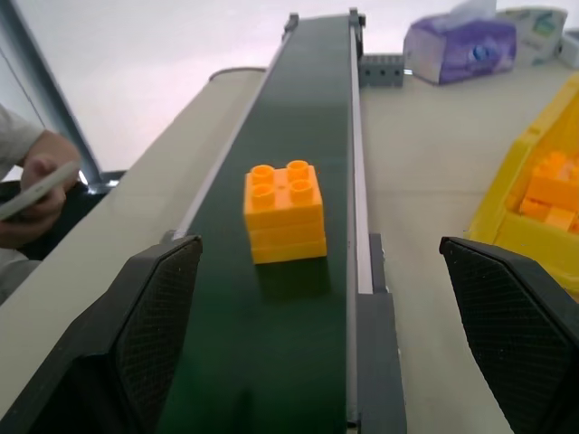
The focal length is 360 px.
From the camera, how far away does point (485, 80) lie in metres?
0.481

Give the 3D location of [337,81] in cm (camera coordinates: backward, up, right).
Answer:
(-33.2, 12.7, 4.5)

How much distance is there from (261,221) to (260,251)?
16mm

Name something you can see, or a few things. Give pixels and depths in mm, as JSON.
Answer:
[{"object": "yellow block", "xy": [283, 212], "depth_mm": 145}]

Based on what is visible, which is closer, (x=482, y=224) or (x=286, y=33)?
(x=482, y=224)

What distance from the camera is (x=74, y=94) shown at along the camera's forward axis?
36.45 inches

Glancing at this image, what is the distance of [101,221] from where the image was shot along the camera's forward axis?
1.069ft

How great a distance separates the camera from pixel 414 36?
1.642 ft

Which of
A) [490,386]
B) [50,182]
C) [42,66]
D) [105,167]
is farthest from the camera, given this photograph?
[105,167]

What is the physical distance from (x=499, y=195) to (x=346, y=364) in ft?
0.494

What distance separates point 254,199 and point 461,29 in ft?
1.559

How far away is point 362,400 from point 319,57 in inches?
14.83

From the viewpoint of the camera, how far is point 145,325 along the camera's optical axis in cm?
6.5

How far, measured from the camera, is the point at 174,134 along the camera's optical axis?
18.18 inches

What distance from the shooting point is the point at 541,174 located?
0.755 ft

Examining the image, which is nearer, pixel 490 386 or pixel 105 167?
pixel 490 386

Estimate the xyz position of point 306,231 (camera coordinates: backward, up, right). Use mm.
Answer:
(-151, -6, 7)

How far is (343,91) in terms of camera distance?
1.014 feet
